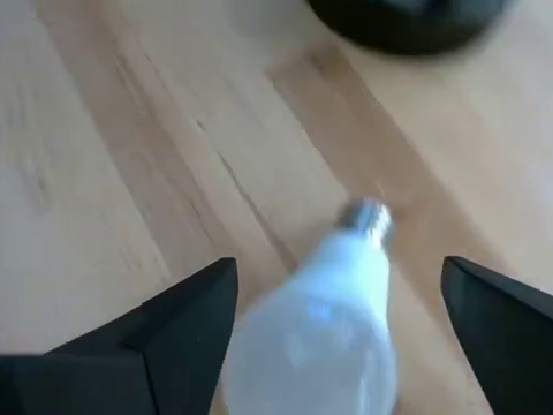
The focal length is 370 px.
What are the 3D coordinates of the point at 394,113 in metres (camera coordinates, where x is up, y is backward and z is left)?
(0.049, -0.192, -0.062)

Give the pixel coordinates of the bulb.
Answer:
(317, 324)

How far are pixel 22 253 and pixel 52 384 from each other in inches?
5.93

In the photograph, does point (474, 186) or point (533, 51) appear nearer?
point (474, 186)

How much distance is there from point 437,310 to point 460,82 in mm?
126

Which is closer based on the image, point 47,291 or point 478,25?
point 47,291

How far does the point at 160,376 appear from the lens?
0.211 ft

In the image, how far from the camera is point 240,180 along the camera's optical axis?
17.8 cm

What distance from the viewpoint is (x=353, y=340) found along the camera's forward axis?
0.349 feet

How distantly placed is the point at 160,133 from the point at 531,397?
0.573 ft

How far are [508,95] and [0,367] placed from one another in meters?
0.236

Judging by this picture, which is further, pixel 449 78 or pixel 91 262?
pixel 449 78

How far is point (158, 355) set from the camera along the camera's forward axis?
63mm

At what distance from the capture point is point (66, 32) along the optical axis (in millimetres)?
206

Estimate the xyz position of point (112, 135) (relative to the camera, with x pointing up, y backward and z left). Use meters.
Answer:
(0.035, -0.186, 0.078)

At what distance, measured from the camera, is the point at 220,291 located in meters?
0.091

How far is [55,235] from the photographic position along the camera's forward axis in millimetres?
169

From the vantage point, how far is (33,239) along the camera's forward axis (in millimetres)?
169
